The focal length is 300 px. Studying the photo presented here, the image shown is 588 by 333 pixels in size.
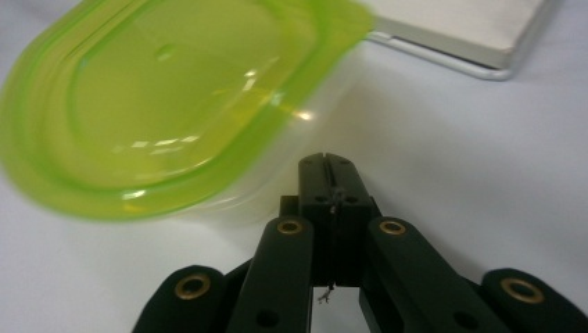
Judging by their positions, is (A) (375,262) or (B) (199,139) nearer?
(A) (375,262)

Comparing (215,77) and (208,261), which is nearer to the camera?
(208,261)

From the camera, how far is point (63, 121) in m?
0.172

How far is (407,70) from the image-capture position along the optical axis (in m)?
0.142

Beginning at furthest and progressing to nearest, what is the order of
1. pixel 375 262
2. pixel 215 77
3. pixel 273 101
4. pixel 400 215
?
pixel 215 77 > pixel 273 101 > pixel 400 215 > pixel 375 262

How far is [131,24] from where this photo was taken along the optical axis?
0.647 ft

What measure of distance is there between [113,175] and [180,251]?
0.165 ft

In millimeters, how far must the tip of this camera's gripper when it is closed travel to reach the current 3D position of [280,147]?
23

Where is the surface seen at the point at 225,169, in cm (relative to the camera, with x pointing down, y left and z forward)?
(0.2, 2.7, 12.0)

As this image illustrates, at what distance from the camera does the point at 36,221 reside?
0.146 m

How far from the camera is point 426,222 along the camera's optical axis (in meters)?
0.109

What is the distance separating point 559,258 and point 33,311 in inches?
7.76

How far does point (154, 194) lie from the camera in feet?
0.400

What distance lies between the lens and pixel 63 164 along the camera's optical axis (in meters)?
0.154

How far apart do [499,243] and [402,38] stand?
0.327ft

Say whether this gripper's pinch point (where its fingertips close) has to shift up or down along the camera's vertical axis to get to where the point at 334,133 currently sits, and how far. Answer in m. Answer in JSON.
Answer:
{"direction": "up", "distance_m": 0.020}

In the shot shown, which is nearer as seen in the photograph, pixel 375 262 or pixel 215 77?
pixel 375 262

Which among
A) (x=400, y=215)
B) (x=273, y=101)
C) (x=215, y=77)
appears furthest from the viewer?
(x=215, y=77)

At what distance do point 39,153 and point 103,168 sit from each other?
53 millimetres

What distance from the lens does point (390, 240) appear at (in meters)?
0.068

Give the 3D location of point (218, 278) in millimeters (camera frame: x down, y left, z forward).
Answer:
(23, 15, 61)

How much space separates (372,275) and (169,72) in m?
0.155

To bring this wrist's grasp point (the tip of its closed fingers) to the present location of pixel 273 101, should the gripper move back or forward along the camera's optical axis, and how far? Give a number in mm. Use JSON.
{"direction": "forward", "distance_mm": 20}

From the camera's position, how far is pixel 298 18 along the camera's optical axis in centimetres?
16.6

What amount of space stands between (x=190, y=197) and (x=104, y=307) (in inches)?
2.22

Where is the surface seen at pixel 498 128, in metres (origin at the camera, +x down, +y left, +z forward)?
(-0.015, -0.082, 0.119)

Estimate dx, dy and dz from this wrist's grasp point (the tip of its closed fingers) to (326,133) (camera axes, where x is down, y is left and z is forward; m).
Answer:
(-0.020, -0.005, 0.012)
